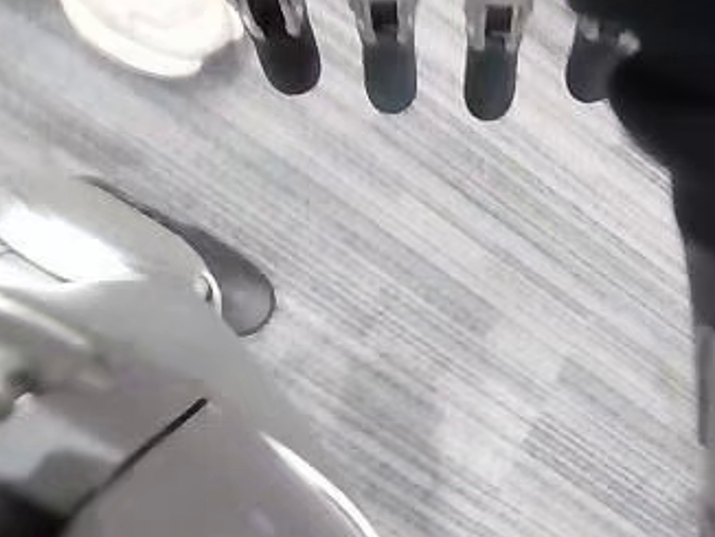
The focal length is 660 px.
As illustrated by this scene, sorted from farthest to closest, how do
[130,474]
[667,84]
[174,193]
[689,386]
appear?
[689,386] > [174,193] > [130,474] > [667,84]

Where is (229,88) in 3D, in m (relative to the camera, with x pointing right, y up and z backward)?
(-0.101, 0.146, -0.565)

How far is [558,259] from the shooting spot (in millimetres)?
594

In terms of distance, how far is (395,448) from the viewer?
56.4cm

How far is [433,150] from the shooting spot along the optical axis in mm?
584

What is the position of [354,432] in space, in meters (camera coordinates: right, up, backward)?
(0.000, -0.136, -0.560)

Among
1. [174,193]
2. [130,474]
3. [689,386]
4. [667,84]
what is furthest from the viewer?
[689,386]

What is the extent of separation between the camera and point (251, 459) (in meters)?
0.21

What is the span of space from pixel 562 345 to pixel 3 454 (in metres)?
0.51

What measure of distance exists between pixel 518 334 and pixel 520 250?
7.6cm

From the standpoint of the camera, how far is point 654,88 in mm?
66

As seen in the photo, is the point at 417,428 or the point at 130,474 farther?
the point at 417,428

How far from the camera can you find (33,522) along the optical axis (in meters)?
0.14

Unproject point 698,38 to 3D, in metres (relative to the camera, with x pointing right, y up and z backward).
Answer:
(0.032, 0.022, -0.058)

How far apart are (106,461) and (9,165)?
1.450ft

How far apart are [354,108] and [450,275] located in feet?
0.55

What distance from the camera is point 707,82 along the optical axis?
0.198ft

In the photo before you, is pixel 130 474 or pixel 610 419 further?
pixel 610 419

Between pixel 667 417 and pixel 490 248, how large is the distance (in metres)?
0.24

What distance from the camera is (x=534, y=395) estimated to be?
1.916 ft

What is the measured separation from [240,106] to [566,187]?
29.6cm

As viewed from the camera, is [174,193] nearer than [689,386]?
Yes

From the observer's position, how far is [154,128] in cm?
55.6
